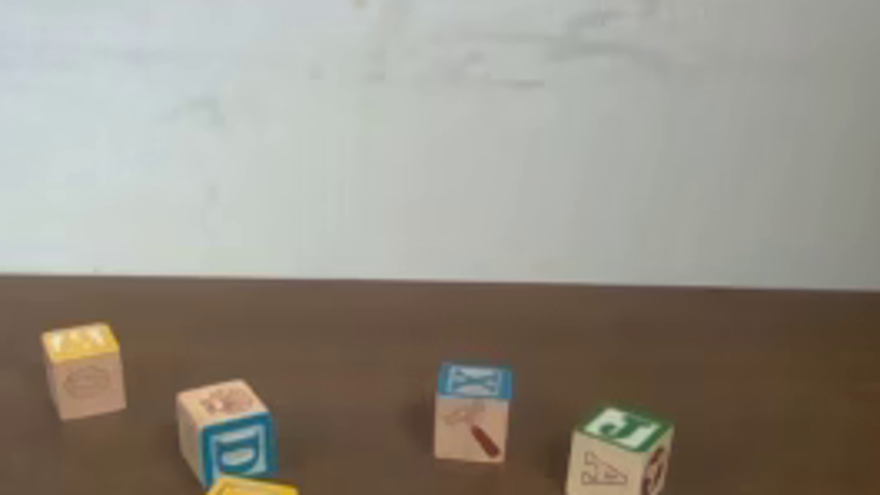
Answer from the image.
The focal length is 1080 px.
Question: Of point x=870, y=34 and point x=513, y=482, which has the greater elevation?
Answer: point x=870, y=34

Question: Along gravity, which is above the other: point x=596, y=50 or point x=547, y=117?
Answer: point x=596, y=50

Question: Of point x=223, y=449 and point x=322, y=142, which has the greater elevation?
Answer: point x=322, y=142

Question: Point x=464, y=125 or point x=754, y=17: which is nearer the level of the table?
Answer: point x=464, y=125

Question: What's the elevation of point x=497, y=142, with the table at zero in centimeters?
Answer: roughly 8.4cm

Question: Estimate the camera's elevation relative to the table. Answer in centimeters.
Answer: roughly 25.0cm

